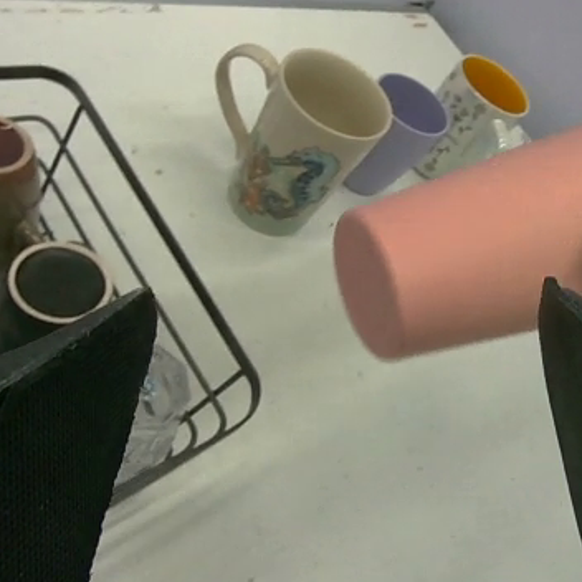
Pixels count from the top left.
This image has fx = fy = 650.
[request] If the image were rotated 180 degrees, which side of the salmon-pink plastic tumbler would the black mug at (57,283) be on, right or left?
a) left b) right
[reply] b) right
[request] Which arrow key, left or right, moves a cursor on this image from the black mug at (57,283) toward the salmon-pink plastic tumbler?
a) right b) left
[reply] a) right
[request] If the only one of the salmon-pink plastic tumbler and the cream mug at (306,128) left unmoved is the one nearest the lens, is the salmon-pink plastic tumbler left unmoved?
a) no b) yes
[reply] b) yes
